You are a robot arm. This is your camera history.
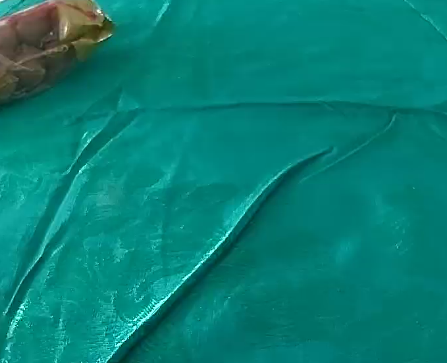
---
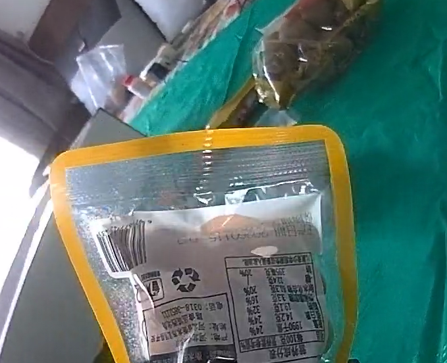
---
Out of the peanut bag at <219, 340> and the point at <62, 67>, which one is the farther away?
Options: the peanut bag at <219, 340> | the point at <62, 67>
the point at <62, 67>
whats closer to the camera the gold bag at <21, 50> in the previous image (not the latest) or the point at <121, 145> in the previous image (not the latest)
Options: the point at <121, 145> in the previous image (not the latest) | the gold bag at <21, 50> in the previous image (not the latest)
the point at <121, 145> in the previous image (not the latest)
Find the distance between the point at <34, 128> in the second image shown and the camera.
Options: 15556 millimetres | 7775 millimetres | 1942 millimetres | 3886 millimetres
1942 millimetres
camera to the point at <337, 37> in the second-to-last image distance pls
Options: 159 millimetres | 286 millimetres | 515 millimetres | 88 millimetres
286 millimetres
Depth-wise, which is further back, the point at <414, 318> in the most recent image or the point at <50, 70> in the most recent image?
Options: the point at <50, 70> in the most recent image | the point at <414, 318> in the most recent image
the point at <50, 70> in the most recent image
